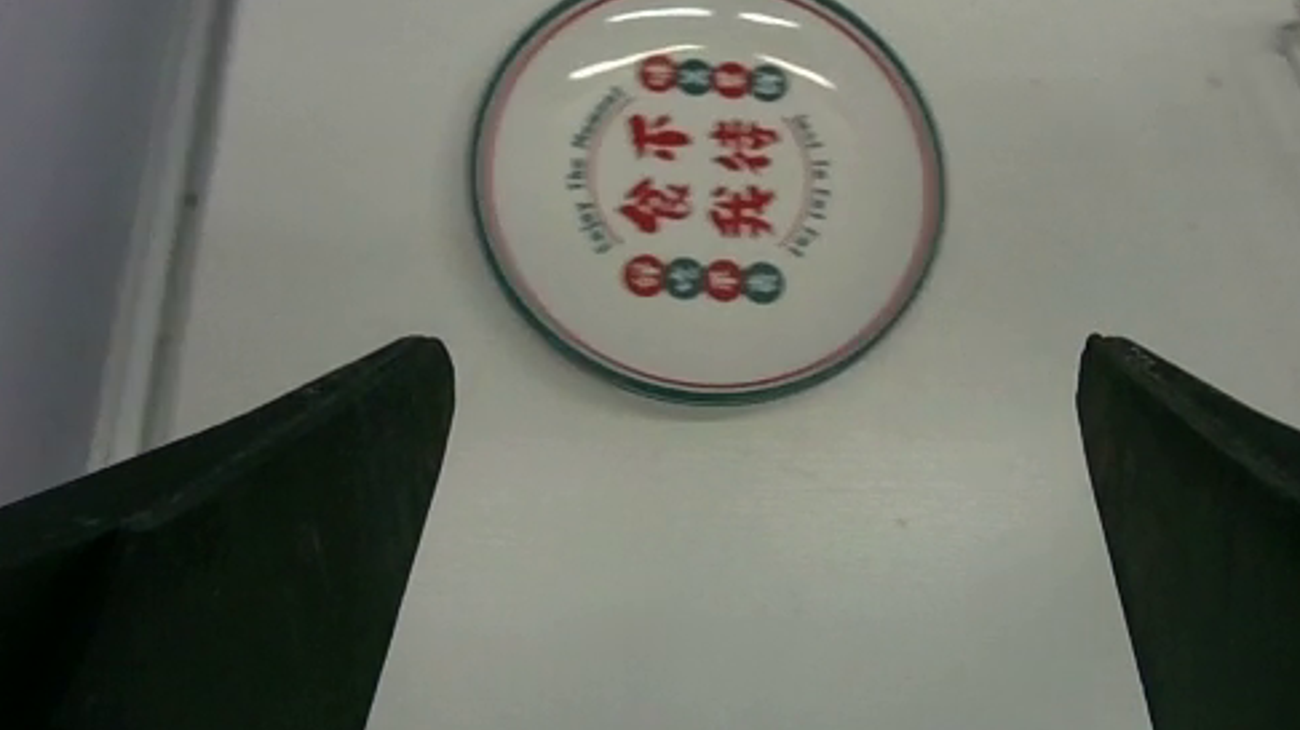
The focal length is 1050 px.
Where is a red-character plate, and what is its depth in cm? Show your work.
Pixel: (710, 183)
Edges: (474, 183), (942, 183)
Size in the image = 942 − 474 = 468 px
Real size ≈ 19.5 cm
Distance = focal length × real size ÷ size in the image = 1050 × 19.5 ÷ 468 = 43.8 cm
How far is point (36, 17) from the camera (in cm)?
38.5
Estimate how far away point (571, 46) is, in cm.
44.9
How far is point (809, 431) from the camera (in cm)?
43.0
